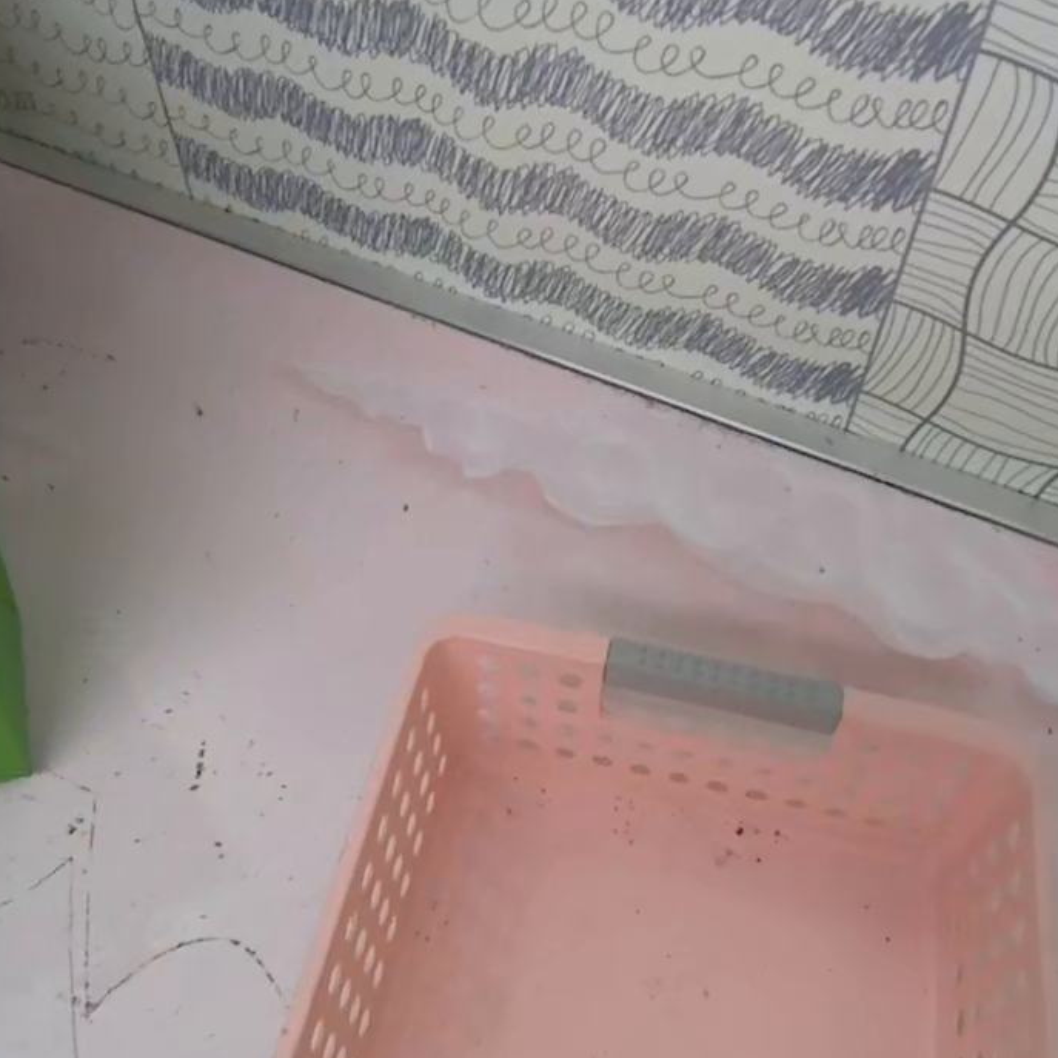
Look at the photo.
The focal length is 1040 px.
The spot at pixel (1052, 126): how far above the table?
~16.0 centimetres
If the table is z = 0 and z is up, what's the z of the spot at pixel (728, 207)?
~8.9 centimetres
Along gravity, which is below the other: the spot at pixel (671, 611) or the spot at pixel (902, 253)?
The spot at pixel (671, 611)
